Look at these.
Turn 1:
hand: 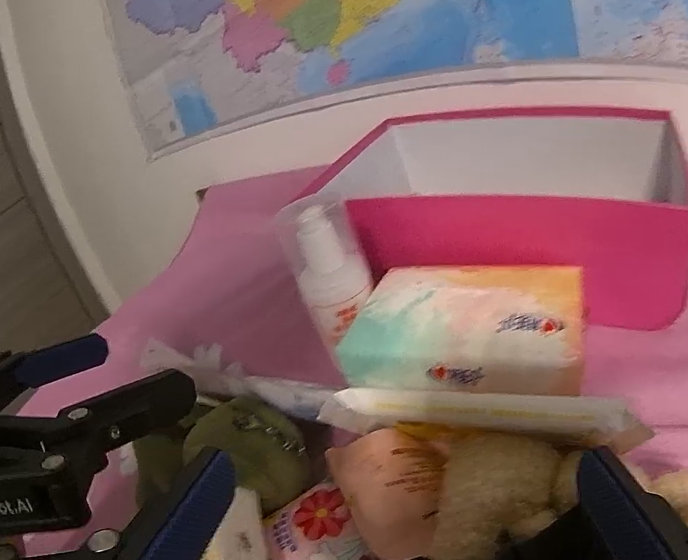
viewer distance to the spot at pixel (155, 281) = 57 cm.
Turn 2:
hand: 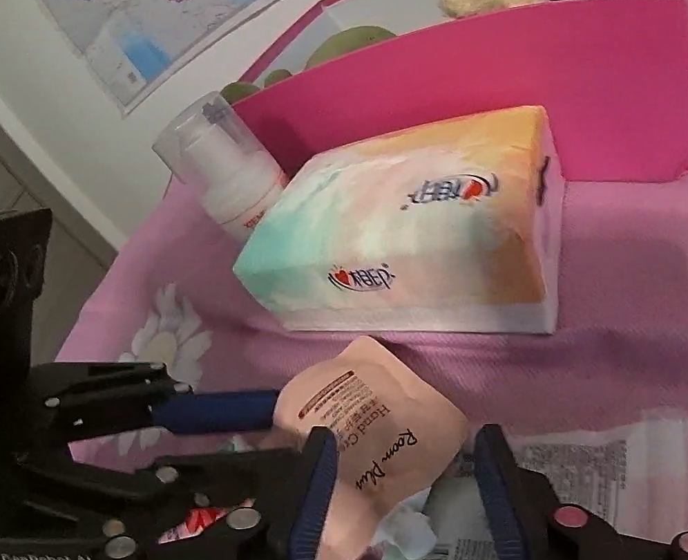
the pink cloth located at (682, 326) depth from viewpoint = 11 cm.
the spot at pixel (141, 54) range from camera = 55 cm.
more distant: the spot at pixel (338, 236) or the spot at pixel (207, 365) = The spot at pixel (207, 365).
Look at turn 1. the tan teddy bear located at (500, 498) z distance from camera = 14 cm.
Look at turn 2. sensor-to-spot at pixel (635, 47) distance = 11 cm.
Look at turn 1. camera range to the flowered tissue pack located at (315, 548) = 17 cm.
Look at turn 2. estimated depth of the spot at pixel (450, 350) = 15 cm.
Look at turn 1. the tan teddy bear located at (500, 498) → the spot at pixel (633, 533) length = 8 cm.
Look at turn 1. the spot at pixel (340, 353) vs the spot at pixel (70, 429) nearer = The spot at pixel (70, 429).
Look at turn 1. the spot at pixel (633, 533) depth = 6 cm.
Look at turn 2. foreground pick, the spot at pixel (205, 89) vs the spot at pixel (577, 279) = The spot at pixel (577, 279).
